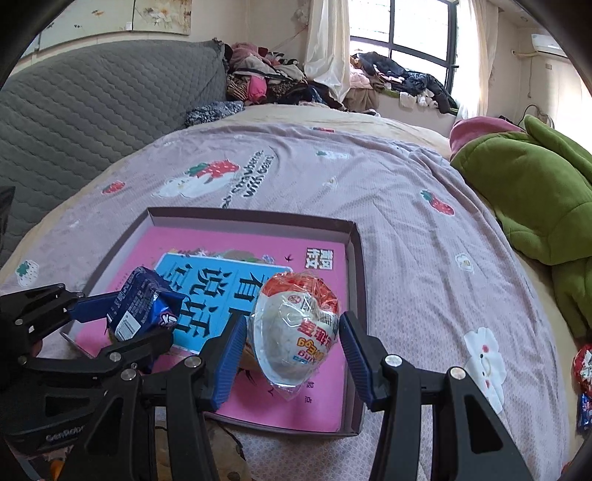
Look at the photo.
**Question:** Work out whether point 190,309 or point 242,200 is the more distant one.
**Answer:** point 242,200

**Question:** Tell me if point 161,311 is beyond 5 cm from the camera. (yes/no)
**Answer:** yes

**Question:** When you look at this photo, can you tell me which of the two, point 177,85 or point 387,94, is positioned farther away from the camera that took it?
**Answer:** point 387,94

**Question:** When you look at this picture and think about how far things are from the camera, which would you say is nearer, point 302,101 or point 316,409?
**Answer:** point 316,409

